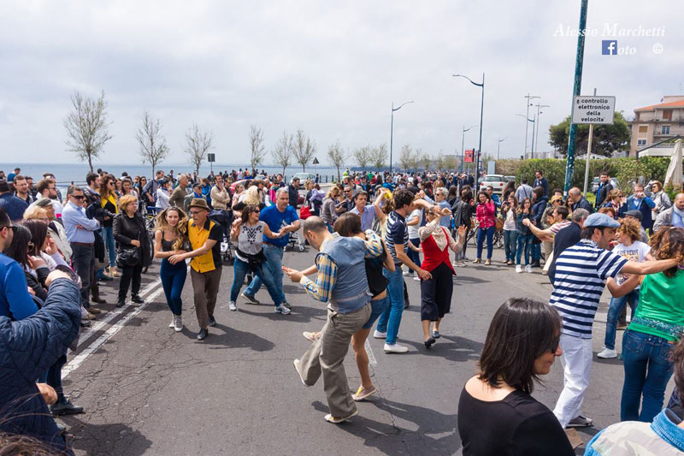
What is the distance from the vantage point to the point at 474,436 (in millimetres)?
1887

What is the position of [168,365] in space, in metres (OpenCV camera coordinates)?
(-2.08, 1.65, 5.60)

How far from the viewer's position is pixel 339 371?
420 centimetres

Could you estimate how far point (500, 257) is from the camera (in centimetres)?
1338

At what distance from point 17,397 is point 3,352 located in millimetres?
275

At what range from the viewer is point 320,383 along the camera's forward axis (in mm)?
5168

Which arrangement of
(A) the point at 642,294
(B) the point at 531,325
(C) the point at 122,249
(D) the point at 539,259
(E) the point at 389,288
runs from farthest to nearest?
(D) the point at 539,259, (C) the point at 122,249, (E) the point at 389,288, (A) the point at 642,294, (B) the point at 531,325

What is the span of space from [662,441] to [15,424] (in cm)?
272

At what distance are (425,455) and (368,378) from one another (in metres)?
1.08

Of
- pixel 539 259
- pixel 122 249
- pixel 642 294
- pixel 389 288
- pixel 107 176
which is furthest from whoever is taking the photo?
pixel 539 259

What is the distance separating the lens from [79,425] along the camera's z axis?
4.24 meters

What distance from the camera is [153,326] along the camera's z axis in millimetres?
7035

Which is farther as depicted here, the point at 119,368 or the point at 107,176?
the point at 107,176

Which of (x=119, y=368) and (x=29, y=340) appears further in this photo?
(x=119, y=368)

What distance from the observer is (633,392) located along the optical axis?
379 centimetres

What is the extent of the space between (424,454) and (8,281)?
3205 millimetres

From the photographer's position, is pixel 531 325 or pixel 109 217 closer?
pixel 531 325

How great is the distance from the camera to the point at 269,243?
796cm

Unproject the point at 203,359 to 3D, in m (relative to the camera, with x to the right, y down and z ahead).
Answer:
(-1.71, 1.63, 5.80)

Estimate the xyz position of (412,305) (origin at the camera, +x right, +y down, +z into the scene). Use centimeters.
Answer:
(126, 139, 838)

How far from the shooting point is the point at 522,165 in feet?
115

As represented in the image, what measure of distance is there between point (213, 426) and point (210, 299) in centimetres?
281

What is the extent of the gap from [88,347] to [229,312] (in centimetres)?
223
